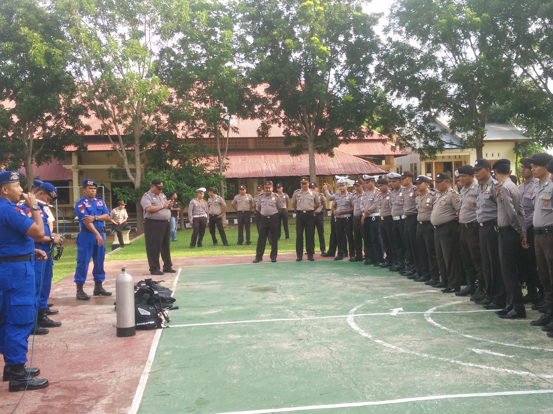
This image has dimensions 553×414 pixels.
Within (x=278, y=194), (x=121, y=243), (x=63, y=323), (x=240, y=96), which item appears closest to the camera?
(x=63, y=323)

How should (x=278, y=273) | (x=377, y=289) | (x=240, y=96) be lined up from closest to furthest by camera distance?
(x=377, y=289)
(x=278, y=273)
(x=240, y=96)

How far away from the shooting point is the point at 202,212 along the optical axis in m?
17.9

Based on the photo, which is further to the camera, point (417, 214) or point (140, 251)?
point (140, 251)

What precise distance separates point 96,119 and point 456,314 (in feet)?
89.3

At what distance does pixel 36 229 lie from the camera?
486 cm

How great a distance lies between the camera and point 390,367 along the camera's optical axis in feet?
16.1

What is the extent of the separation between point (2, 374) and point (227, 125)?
2317 cm

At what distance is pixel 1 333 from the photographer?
5064 mm

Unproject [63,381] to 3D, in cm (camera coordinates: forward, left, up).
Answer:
(491, 197, -161)

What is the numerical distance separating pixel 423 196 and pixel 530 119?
1505 cm

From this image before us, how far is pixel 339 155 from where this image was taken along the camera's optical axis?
103 feet

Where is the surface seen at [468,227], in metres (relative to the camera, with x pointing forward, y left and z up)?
(7.82, -2.85, -0.30)

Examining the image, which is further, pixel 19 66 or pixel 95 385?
pixel 19 66

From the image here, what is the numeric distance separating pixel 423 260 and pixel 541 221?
3759mm

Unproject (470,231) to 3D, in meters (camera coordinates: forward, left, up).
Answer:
(7.77, -2.87, -0.36)

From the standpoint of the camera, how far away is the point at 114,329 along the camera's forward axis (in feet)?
22.3

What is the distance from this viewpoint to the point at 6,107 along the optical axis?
2798 cm

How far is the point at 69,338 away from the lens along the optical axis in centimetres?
647

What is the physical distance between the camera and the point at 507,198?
22.0 feet

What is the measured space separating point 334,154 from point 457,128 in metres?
7.51

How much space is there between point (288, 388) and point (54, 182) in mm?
28848

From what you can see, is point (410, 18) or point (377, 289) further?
point (410, 18)
